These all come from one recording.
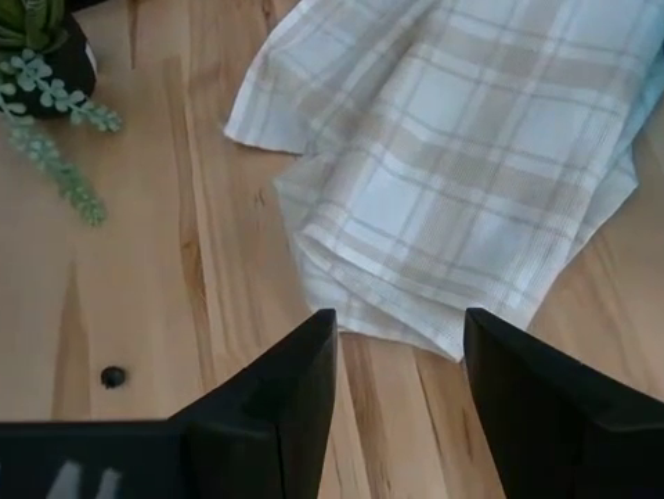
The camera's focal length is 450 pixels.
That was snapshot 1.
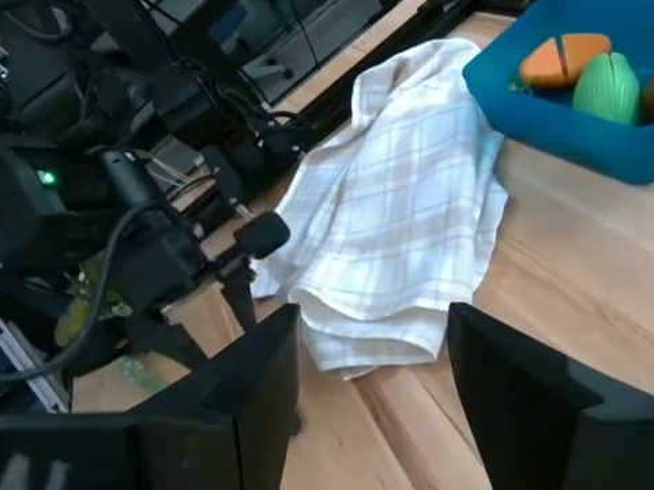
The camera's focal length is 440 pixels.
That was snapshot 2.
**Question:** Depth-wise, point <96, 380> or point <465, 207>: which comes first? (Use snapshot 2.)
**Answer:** point <465, 207>

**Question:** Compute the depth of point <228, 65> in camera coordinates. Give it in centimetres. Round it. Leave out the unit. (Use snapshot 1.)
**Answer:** 36

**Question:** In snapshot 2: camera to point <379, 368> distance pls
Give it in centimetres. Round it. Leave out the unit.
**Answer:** 35

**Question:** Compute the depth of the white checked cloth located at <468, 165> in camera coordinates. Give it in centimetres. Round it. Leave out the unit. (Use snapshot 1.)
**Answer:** 27

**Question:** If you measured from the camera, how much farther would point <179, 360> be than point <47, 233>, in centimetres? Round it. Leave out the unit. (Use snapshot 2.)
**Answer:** 7

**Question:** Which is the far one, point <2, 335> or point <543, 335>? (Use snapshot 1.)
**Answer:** point <2, 335>

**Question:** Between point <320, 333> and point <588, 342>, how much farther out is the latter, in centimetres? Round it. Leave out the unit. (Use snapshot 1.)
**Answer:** 16

